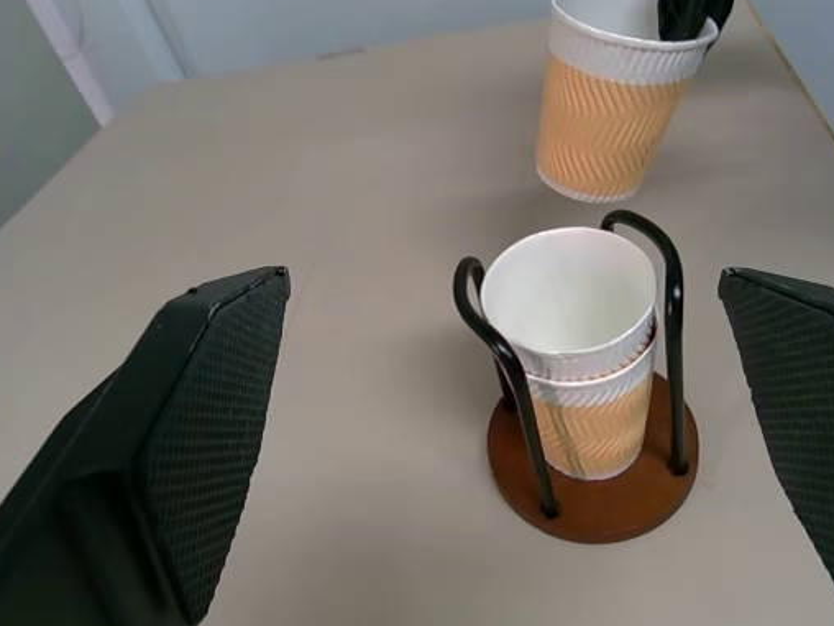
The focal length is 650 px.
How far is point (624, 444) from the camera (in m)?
0.286
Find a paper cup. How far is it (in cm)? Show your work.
Position in the image: (618, 81)
Edges: (551, 63), (668, 122)
Apparent size = √((668 - 551)² + (122 - 63)²) = 131 px
True size ≈ 5.9 cm
Depth = focal length × true size / apparent size = 650 × 5.9 / 131 = 29.3 cm
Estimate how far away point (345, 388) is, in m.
0.389
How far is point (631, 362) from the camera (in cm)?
24.9
